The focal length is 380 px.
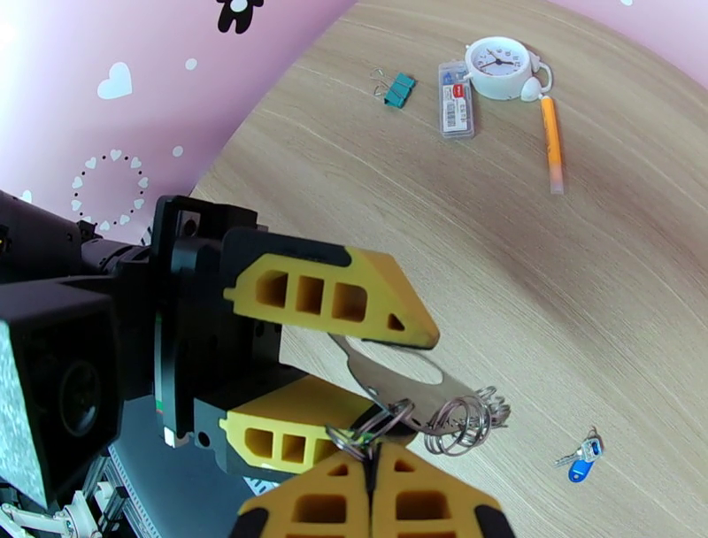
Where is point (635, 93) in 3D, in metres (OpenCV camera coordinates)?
(0.355, -0.245, 0.336)

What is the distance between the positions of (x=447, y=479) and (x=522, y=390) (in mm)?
309

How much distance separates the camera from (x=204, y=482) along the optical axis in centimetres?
47.2

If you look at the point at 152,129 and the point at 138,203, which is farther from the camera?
the point at 138,203

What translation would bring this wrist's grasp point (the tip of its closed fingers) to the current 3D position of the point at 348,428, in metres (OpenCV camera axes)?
(-0.008, -0.005, 0.014)

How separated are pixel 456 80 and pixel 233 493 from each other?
25.83 inches

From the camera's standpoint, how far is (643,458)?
260 mm

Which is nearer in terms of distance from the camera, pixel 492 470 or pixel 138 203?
pixel 492 470

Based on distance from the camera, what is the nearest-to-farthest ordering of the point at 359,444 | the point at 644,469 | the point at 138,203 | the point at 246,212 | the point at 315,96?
the point at 359,444, the point at 246,212, the point at 644,469, the point at 315,96, the point at 138,203

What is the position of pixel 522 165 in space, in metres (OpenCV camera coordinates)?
(0.179, -0.130, 0.387)

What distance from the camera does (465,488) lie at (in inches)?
2.62

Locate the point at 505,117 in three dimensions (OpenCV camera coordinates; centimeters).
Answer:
(17.3, -20.1, 40.8)

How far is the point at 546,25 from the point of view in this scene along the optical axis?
0.409 meters

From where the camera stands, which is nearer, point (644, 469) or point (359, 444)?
point (359, 444)

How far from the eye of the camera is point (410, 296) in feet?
0.340

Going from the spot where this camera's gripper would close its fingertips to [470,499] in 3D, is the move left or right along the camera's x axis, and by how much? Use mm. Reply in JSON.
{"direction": "right", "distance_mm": 18}

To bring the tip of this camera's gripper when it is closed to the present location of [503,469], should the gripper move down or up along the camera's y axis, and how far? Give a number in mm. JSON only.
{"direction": "down", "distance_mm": 147}

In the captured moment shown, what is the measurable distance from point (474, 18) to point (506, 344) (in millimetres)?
498

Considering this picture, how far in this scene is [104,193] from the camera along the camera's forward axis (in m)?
0.560

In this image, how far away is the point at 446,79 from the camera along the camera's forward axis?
437mm

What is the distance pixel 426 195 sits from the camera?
430 millimetres

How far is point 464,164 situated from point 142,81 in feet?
1.834

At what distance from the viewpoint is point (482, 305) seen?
375 millimetres

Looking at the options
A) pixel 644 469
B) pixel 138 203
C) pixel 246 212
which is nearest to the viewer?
pixel 246 212

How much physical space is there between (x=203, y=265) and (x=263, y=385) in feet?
0.180

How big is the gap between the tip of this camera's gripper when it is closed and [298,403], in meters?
0.041

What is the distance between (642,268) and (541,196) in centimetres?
14.1
